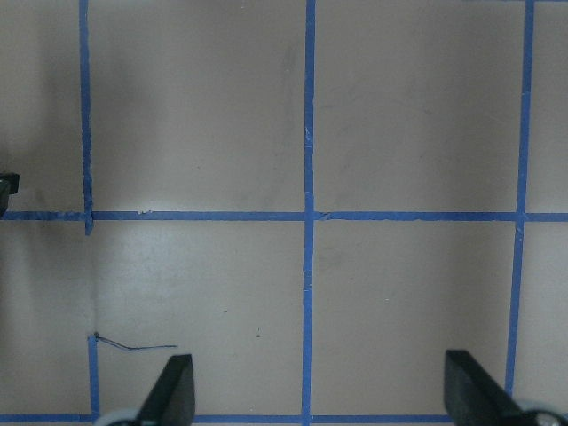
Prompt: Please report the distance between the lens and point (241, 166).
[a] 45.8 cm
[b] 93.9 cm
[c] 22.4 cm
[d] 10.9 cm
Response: [a]

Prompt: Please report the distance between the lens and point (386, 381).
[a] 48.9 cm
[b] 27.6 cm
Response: [a]

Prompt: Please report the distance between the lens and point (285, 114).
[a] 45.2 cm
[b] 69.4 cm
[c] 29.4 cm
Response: [a]

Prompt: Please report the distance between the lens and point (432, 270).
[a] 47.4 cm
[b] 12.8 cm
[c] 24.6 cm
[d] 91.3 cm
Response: [a]

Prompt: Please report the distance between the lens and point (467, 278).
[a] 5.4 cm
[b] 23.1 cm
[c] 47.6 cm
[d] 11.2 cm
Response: [c]

